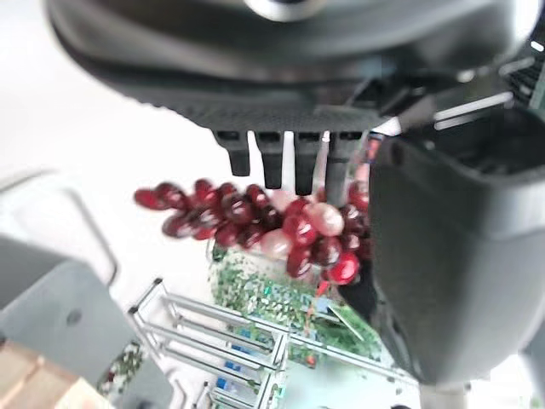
Estimate how far from the lens the point at (28, 383) is.
Around 0.296 m.
Estimate how far from the lens the point at (82, 195) is.
Around 0.826 m.
Estimate how far from the lens the point at (150, 193) is.
Around 0.180 m.
Estimate how far from the lens the point at (338, 196) is.
Around 0.160 m.
Estimate how far from the lens the point at (339, 188) is.
Around 0.149 m.
Estimate how far from the lens the point at (86, 206) is.
Around 0.804 m.
What is the Euclidean distance between the point at (269, 240) and the point at (82, 195)?
Around 0.913 m.
